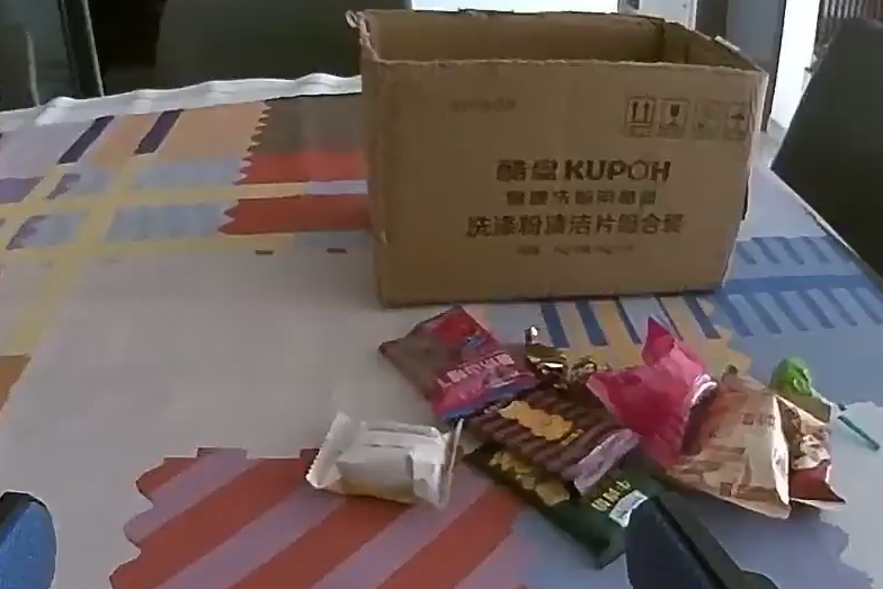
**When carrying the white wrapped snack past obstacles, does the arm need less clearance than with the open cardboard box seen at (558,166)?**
yes

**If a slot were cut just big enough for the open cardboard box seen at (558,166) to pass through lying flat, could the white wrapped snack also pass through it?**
yes

